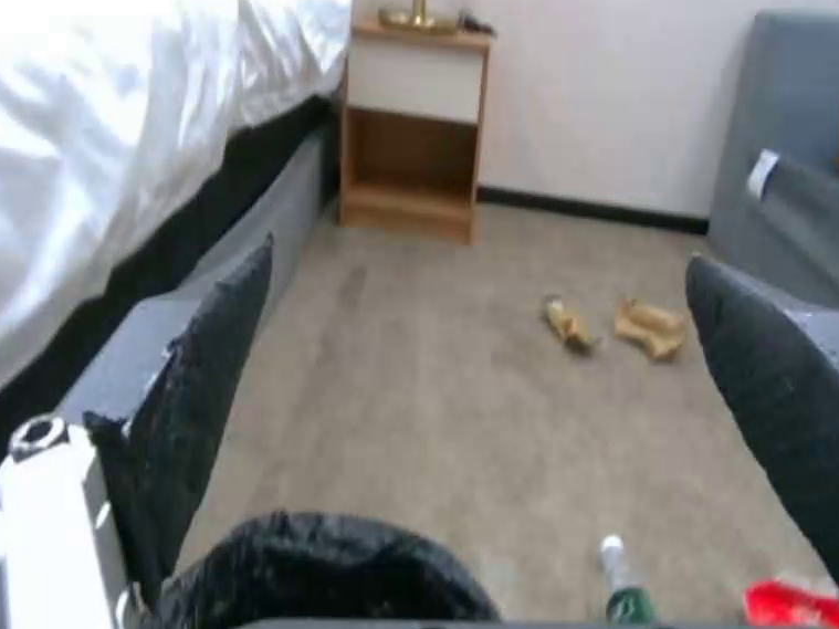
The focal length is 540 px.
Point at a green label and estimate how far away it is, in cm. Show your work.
Location: (631, 605)
Edges: (607, 606), (651, 606)
Span in the image = 651 - 607 = 44 px
Physical span: about 5.2 cm
Depth = focal length * physical span / span in the image = 540 * 5.2 / 44 = 63.8 cm
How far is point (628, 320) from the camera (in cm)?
127.3
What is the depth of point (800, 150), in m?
1.589
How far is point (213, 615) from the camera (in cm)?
37.0
